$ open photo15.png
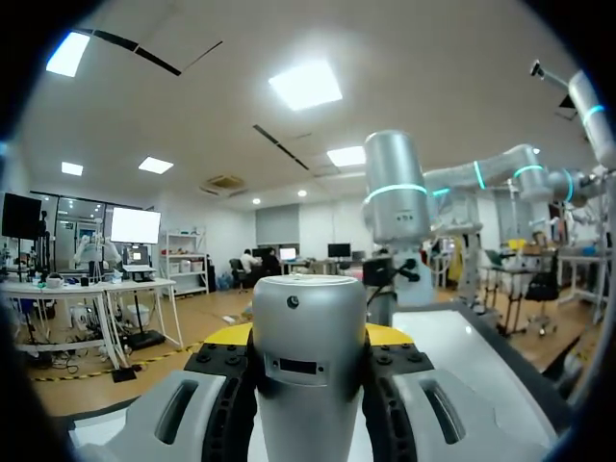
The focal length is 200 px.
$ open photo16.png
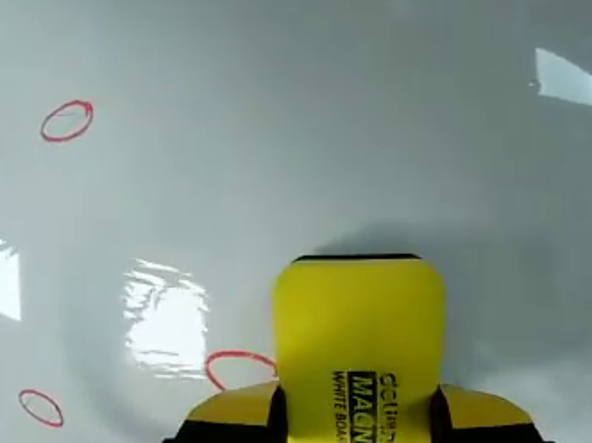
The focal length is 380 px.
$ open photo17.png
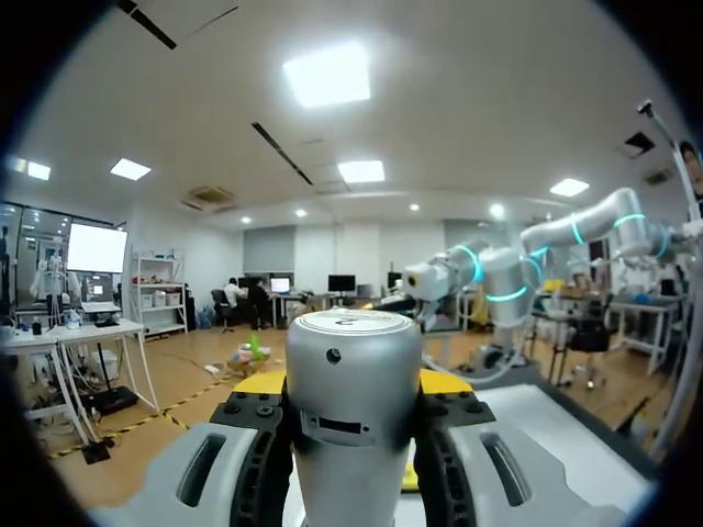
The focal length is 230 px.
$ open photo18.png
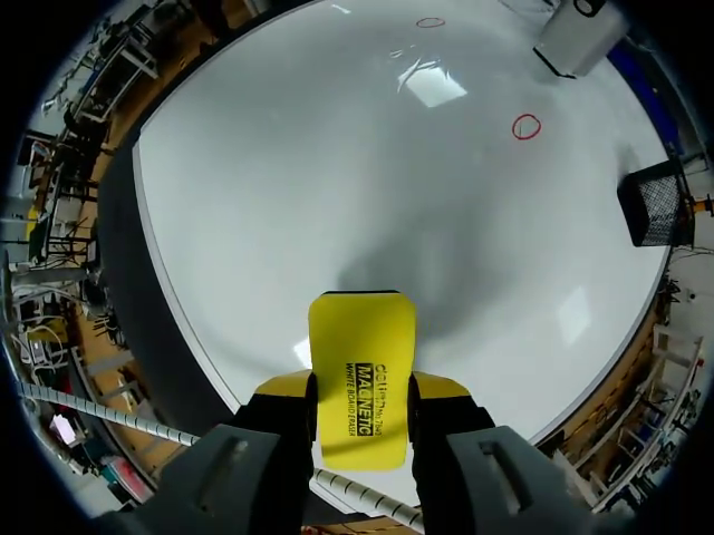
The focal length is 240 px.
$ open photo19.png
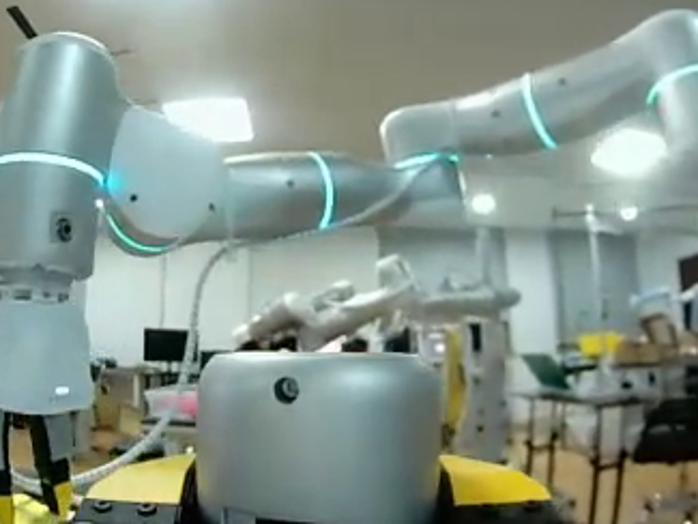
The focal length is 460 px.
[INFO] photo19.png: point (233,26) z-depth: 2.2 metres
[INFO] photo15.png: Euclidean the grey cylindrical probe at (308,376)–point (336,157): 3.6 metres
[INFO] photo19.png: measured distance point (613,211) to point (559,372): 3.3 metres
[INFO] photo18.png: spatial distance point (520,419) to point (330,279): 0.2 metres
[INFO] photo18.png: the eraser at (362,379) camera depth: 0.1 metres
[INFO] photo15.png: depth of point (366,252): 4.9 metres
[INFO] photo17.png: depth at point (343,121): 2.0 metres
